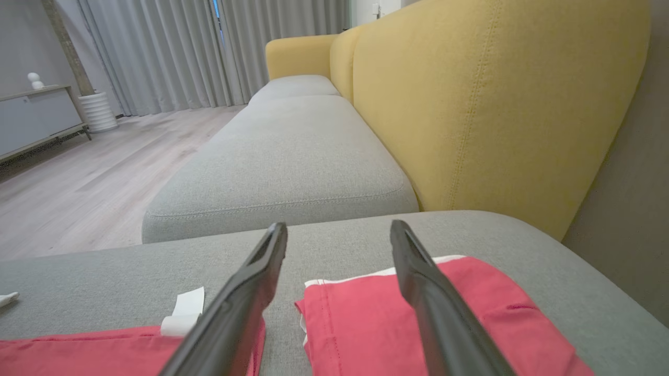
(1) If I'm looking through this camera, how far away is the yellow backrest at (469, 104)? Use meters. A rough figure will do.
Solution: Approximately 0.39 metres
(2) What's the distance to the spot at pixel (221, 28) from the camera position? Use meters. A rough figure will do.
Solution: Approximately 2.91 metres
(3) How far back from the lens is the spot at pixel (106, 168)? Use meters. A rough figure will do.
Solution: Approximately 1.68 metres
(4) The spot at pixel (83, 18) — depth? Use meters. A rough figure will do.
Solution: Approximately 2.69 metres
(5) what is distance between the spot at pixel (496, 181) and the yellow backrest at (469, 104)
Use meters. A rough figure will do.
Solution: Approximately 0.14 metres
